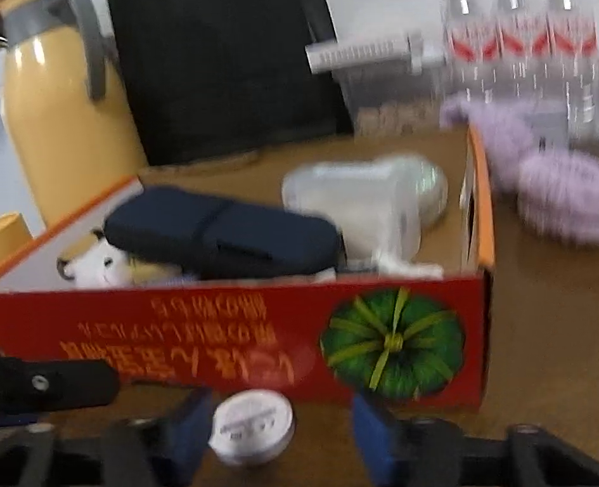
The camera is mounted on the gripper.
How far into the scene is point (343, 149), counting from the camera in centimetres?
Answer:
38.5 cm
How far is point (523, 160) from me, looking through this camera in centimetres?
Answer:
32.5 cm
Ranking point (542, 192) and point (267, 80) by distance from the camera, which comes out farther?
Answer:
point (267, 80)
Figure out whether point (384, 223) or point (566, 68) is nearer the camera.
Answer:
point (384, 223)
